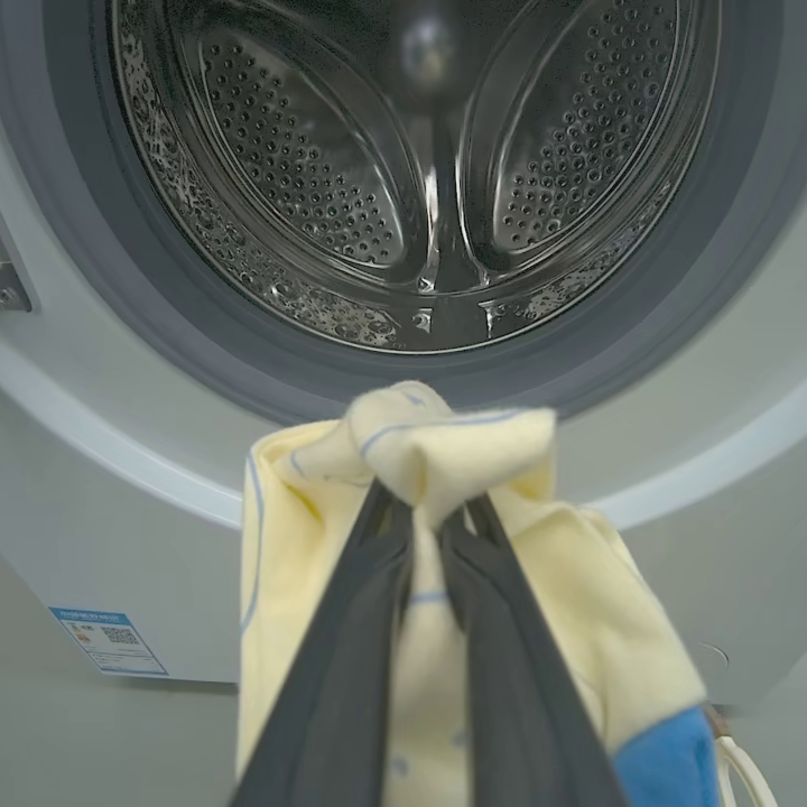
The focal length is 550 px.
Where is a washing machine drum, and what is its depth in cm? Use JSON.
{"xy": [374, 194], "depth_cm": 61.0}
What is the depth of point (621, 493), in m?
0.338
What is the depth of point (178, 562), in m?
0.366
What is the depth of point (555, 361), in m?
0.311
